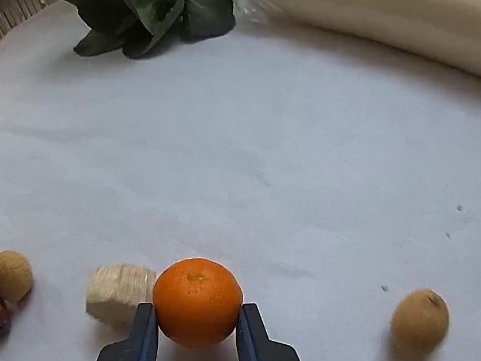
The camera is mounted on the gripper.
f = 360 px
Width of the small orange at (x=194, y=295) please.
2.9 centimeters

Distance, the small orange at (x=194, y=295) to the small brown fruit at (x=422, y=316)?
8.2 centimeters

